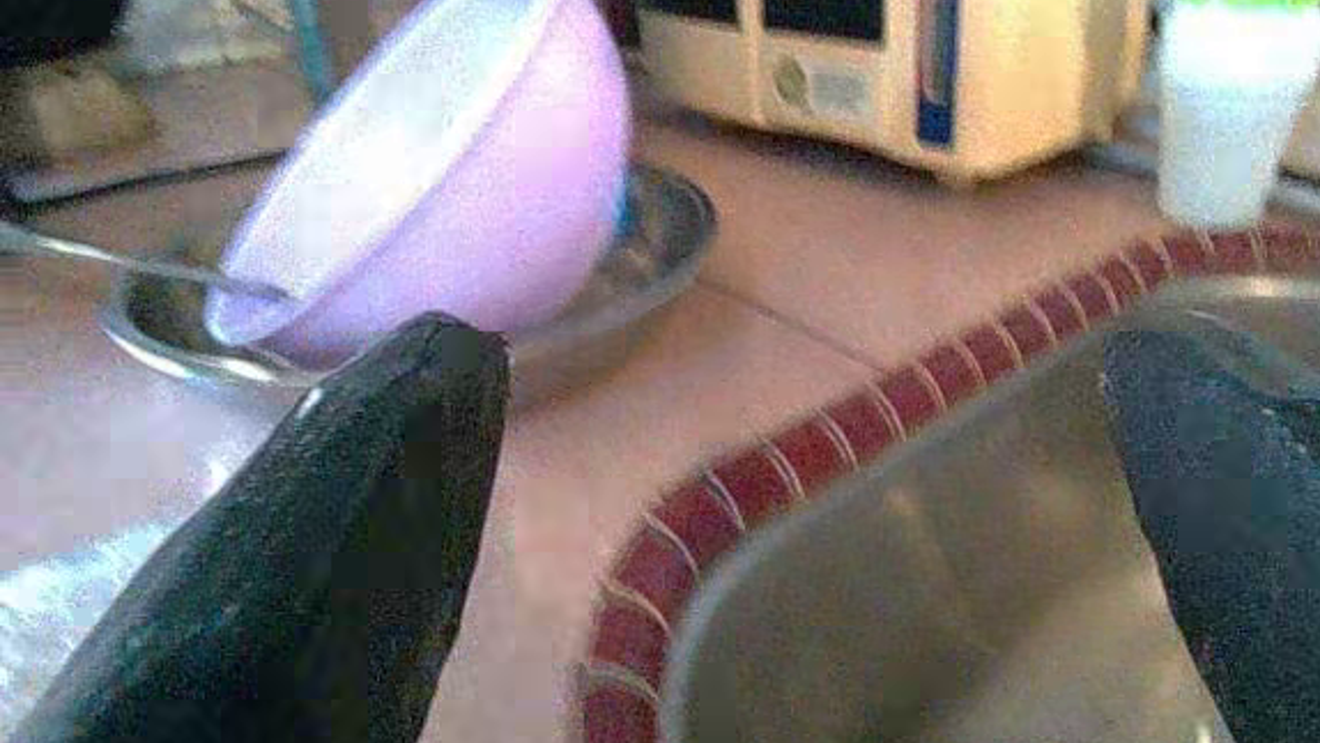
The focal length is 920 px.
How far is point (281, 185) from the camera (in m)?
0.296
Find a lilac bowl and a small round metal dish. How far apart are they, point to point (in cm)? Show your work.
Lilac bowl: at (451, 185), depth ≈ 20.2 cm
Small round metal dish: at (150, 316), depth ≈ 25.6 cm
Offset across the image ≈ 10.7 cm
Depth offset = 25.6 − 20.2 = 5.4 cm
Straight-line distance = √(offset across the image² + depth offset²) = √(10.7² + 5.4²) = 12.0 cm
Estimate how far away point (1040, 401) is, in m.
0.298
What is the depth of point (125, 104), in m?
0.545
